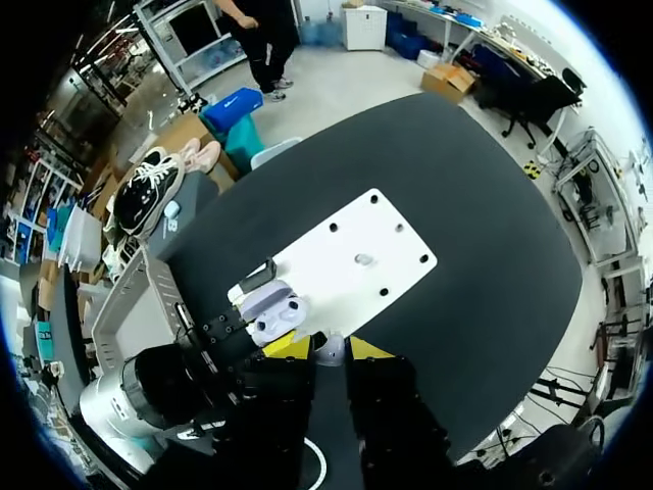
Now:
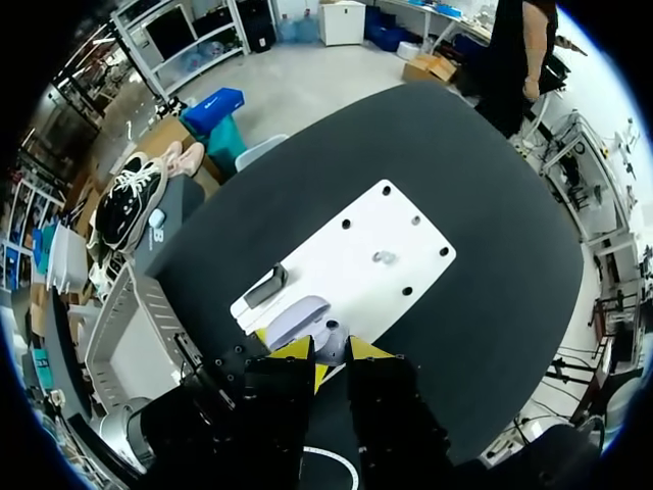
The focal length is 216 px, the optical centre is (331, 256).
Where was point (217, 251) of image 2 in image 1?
[222, 243]
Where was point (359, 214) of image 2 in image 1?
[347, 219]
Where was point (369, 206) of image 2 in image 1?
[357, 212]
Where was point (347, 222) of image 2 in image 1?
[334, 225]
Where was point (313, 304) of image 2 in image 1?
[276, 286]
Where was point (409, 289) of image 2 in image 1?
[385, 290]
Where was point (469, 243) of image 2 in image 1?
[453, 253]
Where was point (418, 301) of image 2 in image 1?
[394, 303]
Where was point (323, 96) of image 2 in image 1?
[342, 101]
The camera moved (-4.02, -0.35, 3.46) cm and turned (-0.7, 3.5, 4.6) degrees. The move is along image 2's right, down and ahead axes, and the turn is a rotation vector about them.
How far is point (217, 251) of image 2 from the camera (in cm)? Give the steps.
Match in image 1: (222, 243)
Lens distortion: too large to triangulate
Depth by eye ~ 30.0 cm
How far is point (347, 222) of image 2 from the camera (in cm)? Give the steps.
Match in image 1: (334, 225)
Lens distortion: small
Without the rotation = (334, 225) rotated by (0.7, -3.5, -4.6) degrees = (318, 223)
Shift in x = 318 - 347 = -29 px
Pixels from centre = 318 - 331 = -13 px
Depth = (focal length * move right - pixels from centre * move ahead) / shift = (216 * (-4.02) - (-13) * 3.46) / (-29) = (-868.32 - (-44.98)) / (-29) = -823.34 / (-29) = 28.4 cm
